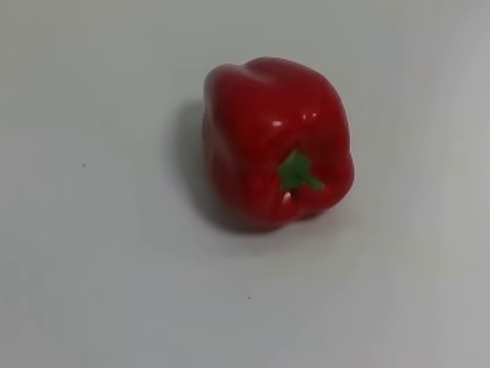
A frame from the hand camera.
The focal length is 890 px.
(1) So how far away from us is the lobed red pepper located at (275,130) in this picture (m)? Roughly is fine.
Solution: Approximately 0.41 metres.
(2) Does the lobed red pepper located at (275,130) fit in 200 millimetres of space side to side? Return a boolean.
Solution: true
